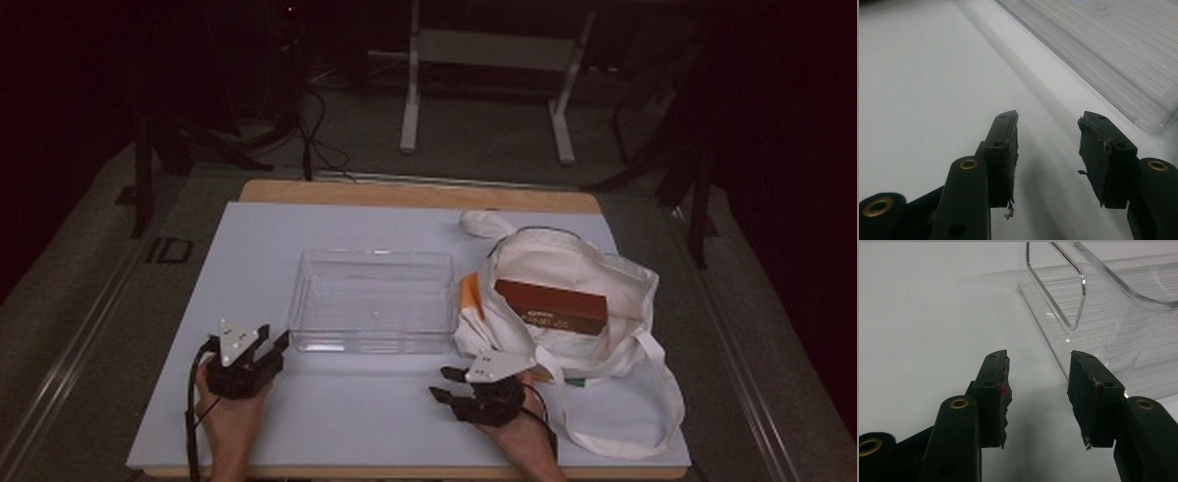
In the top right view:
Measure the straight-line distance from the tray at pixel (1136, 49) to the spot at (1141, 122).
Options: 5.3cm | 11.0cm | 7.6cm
7.6cm
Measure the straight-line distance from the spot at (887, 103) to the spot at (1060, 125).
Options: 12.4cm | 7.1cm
12.4cm
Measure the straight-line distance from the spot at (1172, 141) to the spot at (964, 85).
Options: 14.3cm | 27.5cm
14.3cm
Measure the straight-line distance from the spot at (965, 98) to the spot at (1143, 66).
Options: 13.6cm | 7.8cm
13.6cm
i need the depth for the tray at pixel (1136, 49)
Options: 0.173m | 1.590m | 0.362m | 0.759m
0.173m
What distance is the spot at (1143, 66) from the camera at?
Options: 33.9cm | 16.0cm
16.0cm
